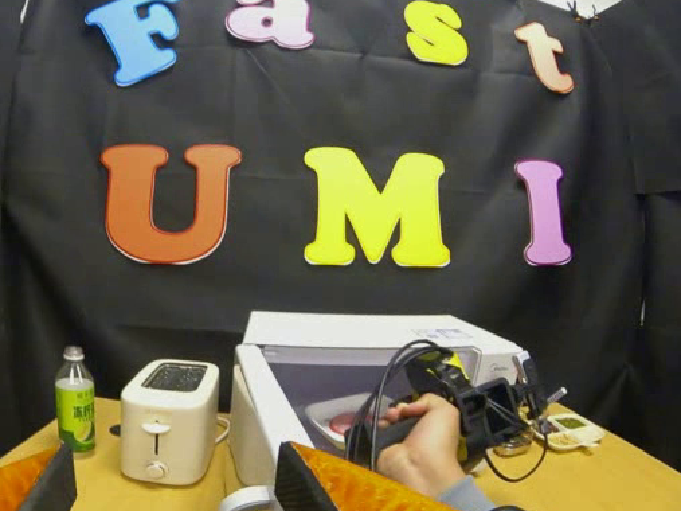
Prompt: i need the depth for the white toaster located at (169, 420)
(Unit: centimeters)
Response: 50.2 cm

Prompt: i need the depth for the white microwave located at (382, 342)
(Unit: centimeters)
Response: 63.2 cm

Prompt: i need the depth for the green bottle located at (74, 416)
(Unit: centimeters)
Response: 51.1 cm

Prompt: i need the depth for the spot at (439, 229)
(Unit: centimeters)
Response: 105.0 cm

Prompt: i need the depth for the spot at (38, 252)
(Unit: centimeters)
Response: 78.9 cm

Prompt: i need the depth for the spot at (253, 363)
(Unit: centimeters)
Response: 47.9 cm

